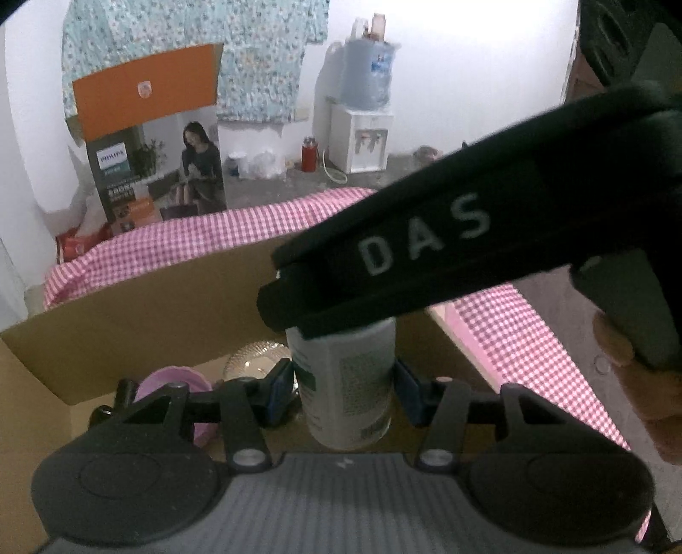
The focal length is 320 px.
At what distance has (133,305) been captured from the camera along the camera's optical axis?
7.97 inches

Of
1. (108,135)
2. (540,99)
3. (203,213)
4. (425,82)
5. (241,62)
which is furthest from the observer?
(540,99)

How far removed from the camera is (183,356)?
254 millimetres

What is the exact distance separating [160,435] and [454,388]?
3.41 inches

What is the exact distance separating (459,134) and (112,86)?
2.044 metres

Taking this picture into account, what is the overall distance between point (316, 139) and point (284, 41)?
1.988 ft

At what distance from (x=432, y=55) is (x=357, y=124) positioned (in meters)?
0.730

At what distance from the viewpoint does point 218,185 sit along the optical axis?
1021 mm

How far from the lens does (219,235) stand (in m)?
0.383

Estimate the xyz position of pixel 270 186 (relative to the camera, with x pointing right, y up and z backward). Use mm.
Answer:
(-366, 507, -1491)

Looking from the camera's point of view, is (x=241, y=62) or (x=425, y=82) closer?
(x=241, y=62)

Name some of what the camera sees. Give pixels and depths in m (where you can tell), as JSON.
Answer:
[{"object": "pink bowl", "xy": [179, 377]}, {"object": "white bottle", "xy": [345, 384], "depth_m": 0.116}, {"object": "box", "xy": [128, 307], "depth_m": 0.201}]

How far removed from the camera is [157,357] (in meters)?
0.240

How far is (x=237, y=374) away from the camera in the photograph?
0.713 ft

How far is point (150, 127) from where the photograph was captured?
756 millimetres

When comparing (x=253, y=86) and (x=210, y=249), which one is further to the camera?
(x=253, y=86)

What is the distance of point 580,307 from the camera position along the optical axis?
0.490m

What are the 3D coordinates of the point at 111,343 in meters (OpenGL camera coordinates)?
(-0.194, -0.045, -0.208)
